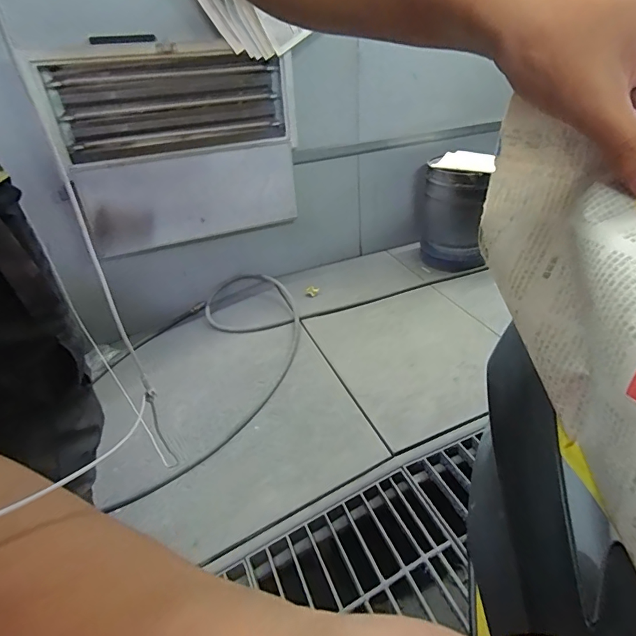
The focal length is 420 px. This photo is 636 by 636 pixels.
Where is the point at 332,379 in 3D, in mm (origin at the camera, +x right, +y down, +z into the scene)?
(41, 164, 1154)

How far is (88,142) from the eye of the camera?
114.8cm

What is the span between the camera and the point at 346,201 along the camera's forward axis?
1.681 meters

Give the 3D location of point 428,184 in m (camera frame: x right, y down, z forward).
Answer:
(0.382, -0.459, 1.418)

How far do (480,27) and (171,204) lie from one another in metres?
1.191

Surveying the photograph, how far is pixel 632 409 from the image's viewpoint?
0.505 feet

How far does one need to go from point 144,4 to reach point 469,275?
1.245 m

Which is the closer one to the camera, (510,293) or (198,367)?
(510,293)

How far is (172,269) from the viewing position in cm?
152.4

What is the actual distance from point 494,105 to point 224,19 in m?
0.951

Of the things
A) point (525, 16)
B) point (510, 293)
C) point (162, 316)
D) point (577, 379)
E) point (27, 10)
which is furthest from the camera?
point (162, 316)

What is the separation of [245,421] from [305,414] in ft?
0.500

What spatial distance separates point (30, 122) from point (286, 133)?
0.700m

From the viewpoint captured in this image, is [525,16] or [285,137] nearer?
[525,16]

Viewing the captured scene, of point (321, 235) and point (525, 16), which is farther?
point (321, 235)

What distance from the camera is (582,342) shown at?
0.761 feet

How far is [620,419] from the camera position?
16.2cm

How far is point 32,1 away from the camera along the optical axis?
3.215ft

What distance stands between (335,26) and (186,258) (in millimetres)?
1333

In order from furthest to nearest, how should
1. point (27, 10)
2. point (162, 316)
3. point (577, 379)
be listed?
point (162, 316) → point (27, 10) → point (577, 379)

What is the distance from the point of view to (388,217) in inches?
65.82

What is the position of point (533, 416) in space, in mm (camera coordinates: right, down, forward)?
(143, 65, 278)

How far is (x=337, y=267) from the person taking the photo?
158.6 cm
